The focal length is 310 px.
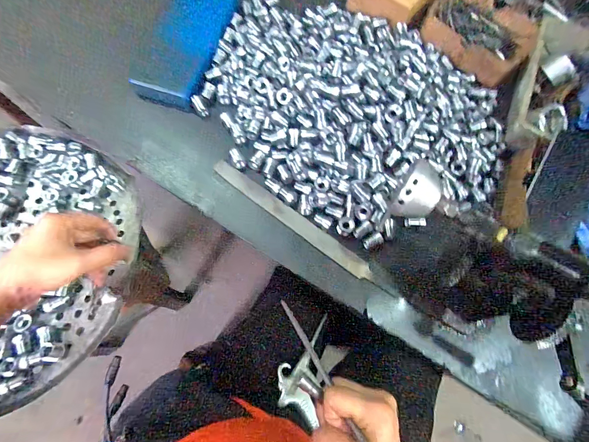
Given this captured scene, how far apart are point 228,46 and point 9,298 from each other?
43.9 centimetres

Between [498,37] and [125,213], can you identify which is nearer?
[125,213]

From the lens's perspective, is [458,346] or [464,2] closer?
[458,346]

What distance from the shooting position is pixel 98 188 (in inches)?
18.02

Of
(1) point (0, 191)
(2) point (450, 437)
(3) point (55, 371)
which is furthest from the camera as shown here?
(2) point (450, 437)

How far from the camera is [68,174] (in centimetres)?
46.2

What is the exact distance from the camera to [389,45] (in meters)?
0.52

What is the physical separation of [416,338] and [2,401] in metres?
0.49

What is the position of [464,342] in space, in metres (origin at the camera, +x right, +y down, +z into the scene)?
(0.214, 0.152, 0.389)

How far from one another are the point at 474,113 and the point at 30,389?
0.71 metres

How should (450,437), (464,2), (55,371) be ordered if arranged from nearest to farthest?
(55,371) → (464,2) → (450,437)

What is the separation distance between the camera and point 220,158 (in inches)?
17.41

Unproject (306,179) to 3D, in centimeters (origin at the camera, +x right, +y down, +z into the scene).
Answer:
(1.7, -5.8, 42.6)

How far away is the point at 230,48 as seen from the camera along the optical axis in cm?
49.4

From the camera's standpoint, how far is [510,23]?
536 mm

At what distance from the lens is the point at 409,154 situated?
0.43 m

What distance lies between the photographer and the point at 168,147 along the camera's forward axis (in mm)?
456

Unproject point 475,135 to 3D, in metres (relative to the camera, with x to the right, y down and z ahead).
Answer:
(0.279, -0.132, 0.477)

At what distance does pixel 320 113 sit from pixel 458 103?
22.3 cm

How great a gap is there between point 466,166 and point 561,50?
10.97 inches

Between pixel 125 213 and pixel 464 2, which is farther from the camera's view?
pixel 464 2

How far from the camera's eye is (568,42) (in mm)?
515

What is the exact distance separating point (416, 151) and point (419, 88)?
91 mm
